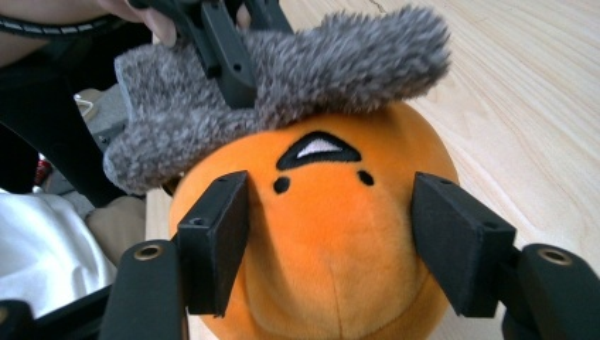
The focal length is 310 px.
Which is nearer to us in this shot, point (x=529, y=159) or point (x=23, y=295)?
point (x=529, y=159)
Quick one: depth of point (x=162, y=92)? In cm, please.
14
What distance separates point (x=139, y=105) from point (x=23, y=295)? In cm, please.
22
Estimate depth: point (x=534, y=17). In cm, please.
28
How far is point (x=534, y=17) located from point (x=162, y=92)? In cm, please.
33
